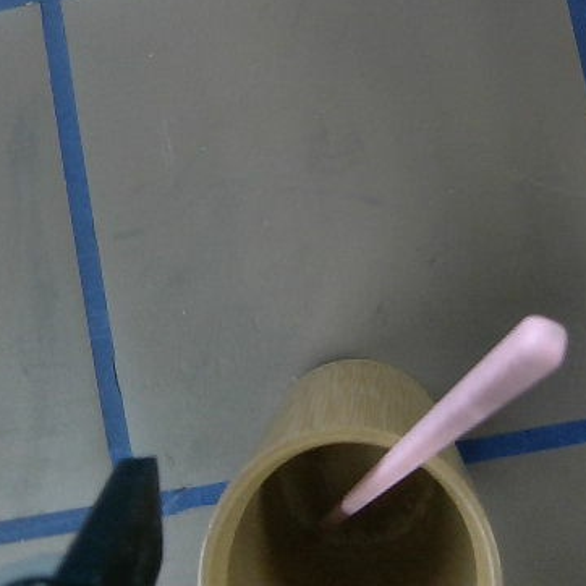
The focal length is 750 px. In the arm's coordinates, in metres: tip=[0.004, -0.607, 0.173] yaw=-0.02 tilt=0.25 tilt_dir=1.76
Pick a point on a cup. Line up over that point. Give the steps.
Cup: pixel (424, 533)
Where the gripper would land: (382, 434)
Offset right in the image ≈ 0.016 m
Offset up in the image ≈ -0.054 m
Image right, in the arm's axes = (cos(yaw), sin(yaw)) = (cos(-0.02), sin(-0.02)) = (1.000, -0.020)
Image up, in the arm's axes = (-sin(yaw), cos(yaw)) = (0.020, 1.000)
Move = offset right * image right + offset up * image up = 0.016 * (1.000, -0.020) + (-0.054) * (0.020, 1.000) = (0.015, -0.054) m
New position = tip + move = (0.004, -0.607) + (0.015, -0.054) = (0.019, -0.661) m
Length of the move = sqrt(0.015^2 + (-0.054)^2) = 0.056 m
Lined up already (within 0.02 m)? 0.056 >= 0.02, so no
